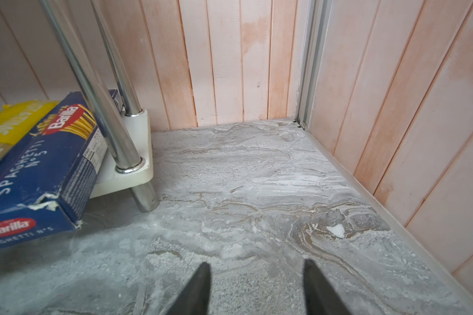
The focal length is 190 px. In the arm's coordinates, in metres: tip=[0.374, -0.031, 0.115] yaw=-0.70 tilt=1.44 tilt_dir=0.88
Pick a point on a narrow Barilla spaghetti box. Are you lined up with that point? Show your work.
Narrow Barilla spaghetti box: at (46, 176)
Going straight down, the gripper lands: below the picture
Offset right in the picture ≈ -0.159 m
Offset up in the picture ≈ 0.068 m
Picture right, in the arm's axes = (cos(yaw), sin(yaw)) = (cos(-0.70), sin(-0.70)) = (0.765, -0.644)
Picture up, in the arm's axes = (-sin(yaw), cos(yaw)) = (0.644, 0.765)
Move = offset right × picture right + offset up × picture up = -0.159 × (0.765, -0.644) + 0.068 × (0.644, 0.765) = (-0.078, 0.154) m
Goal = tip + move = (0.374, -0.031) + (-0.078, 0.154) = (0.296, 0.123) m
Distance to move = √((-0.078)² + 0.154²) = 0.173 m
Lined up (within 0.02 m)? 0.173 ≥ 0.02, so no
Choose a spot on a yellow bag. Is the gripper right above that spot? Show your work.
Yellow bag: at (32, 107)
Going straight down, the gripper lands: below the picture
Offset right in the picture ≈ -0.324 m
Offset up in the picture ≈ 0.226 m
Picture right, in the arm's axes = (cos(yaw), sin(yaw)) = (cos(-0.70), sin(-0.70)) = (0.765, -0.644)
Picture up, in the arm's axes = (-sin(yaw), cos(yaw)) = (0.644, 0.765)
Move = offset right × picture right + offset up × picture up = -0.324 × (0.765, -0.644) + 0.226 × (0.644, 0.765) = (-0.102, 0.382) m
Goal = tip + move = (0.374, -0.031) + (-0.102, 0.382) = (0.272, 0.351) m
Distance to move = √((-0.102)² + 0.382²) = 0.395 m
Lined up (within 0.02 m)? 0.395 ≥ 0.02, so no
